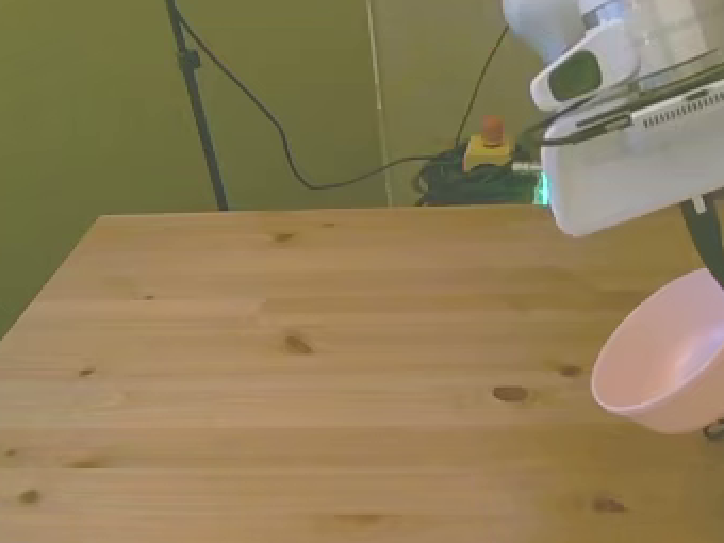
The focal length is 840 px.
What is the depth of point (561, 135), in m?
0.506
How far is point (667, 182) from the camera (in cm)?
51.1
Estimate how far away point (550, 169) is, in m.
0.514
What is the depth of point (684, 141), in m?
0.504
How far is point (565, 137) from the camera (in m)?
0.508
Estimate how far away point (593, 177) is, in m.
0.517
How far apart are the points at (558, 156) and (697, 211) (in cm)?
9.3
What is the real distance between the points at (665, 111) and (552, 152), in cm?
7.1
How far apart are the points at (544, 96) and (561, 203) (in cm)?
6.7
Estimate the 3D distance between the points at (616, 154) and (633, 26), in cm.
7.8
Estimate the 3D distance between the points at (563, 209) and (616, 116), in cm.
6.5
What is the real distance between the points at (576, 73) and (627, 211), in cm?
9.1
